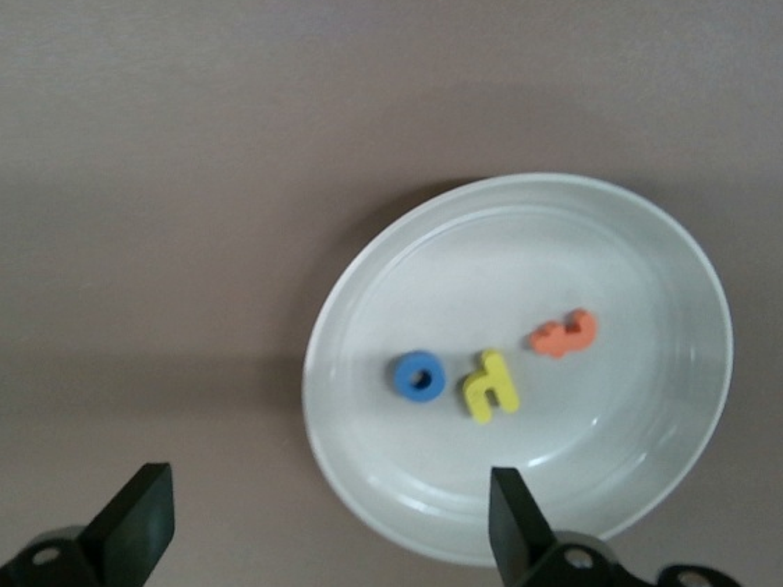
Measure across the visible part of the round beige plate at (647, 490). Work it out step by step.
Physical span ≈ 19.7 cm
Edge pixels: (304, 416), (729, 316)
Span in the image = √((729 − 304)² + (416 − 316)²) = 437 px
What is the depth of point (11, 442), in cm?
27.5
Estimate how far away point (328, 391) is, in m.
0.255
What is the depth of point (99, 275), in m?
0.251
